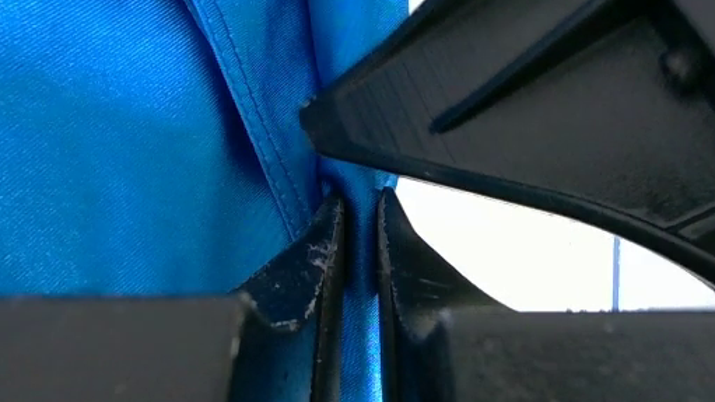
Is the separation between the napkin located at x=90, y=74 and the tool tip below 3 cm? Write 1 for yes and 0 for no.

0

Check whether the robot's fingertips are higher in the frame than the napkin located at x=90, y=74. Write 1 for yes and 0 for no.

0

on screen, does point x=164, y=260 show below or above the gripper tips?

below

